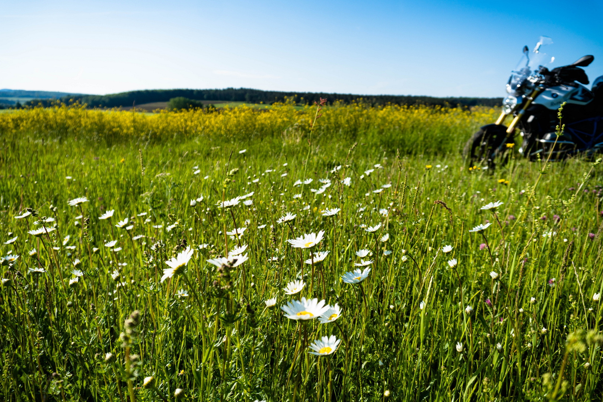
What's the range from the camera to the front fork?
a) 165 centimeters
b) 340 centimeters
b
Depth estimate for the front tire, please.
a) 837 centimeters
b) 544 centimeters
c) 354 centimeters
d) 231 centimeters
c
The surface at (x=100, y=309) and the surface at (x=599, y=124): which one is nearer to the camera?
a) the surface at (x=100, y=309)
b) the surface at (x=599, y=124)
a
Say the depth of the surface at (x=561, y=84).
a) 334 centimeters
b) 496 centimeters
a
